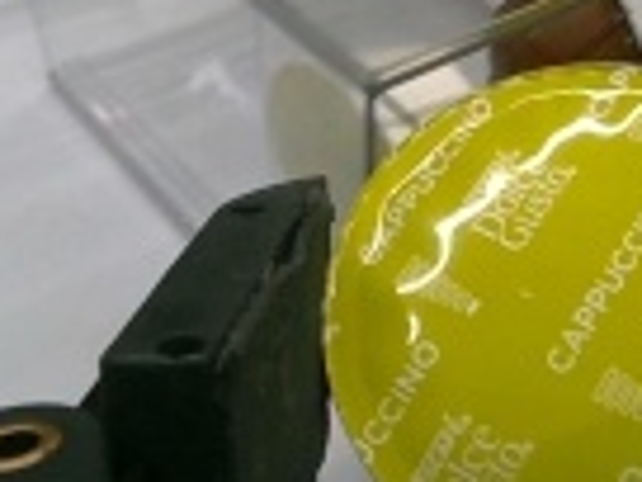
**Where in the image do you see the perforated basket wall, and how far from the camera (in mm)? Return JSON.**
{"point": null, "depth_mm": null}

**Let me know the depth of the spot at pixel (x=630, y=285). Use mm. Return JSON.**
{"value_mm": 86}

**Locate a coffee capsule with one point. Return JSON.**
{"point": [606, 328]}

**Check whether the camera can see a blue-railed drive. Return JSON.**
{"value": false}

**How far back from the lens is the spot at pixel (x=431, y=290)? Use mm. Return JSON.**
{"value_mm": 91}

